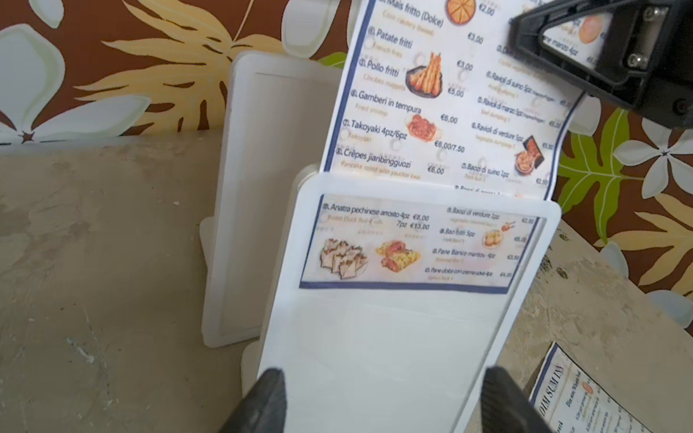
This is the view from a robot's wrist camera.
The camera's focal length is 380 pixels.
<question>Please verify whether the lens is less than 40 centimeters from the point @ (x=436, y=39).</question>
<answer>yes</answer>
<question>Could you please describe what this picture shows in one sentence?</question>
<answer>A black gripper is holding a printed food menu at a white, board-like holder on a beige stone-look surface, with another white holder behind it and a colourful floral backdrop.</answer>
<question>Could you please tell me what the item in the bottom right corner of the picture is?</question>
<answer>A printed menu sheet</answer>
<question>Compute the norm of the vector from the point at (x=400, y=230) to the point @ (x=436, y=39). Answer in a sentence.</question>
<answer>They're about 8.9 centimeters apart.</answer>
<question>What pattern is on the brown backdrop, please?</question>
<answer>Large flowers and leaves</answer>
